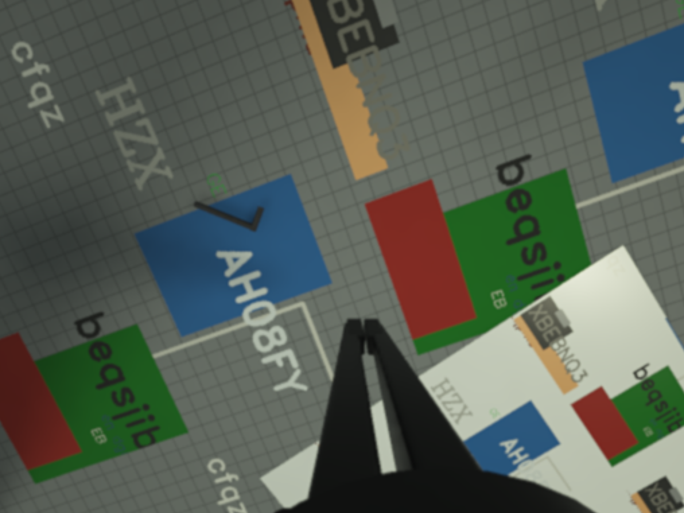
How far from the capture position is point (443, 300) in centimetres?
22.5

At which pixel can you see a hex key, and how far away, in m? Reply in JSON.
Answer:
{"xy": [232, 218], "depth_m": 0.215}

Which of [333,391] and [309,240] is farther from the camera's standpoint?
[309,240]

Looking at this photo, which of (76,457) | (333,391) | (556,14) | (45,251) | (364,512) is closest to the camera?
(364,512)

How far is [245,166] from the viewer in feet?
0.701

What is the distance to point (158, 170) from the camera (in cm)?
21.5

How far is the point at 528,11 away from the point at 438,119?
0.078m

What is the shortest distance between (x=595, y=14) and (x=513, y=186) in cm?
10.7

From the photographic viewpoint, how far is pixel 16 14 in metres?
0.202

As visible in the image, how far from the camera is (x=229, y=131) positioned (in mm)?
210

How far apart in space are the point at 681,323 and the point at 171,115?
359 millimetres

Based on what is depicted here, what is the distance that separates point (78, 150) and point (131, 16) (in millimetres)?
87

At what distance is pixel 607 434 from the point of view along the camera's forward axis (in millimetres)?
237

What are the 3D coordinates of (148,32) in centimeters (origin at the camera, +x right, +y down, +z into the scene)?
(-11.6, -13.5, 20.3)

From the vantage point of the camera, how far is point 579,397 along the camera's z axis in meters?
0.234

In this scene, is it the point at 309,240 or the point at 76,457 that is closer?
the point at 309,240

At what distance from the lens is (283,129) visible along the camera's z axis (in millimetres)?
210

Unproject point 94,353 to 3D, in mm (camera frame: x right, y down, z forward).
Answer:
(-172, 67, 234)
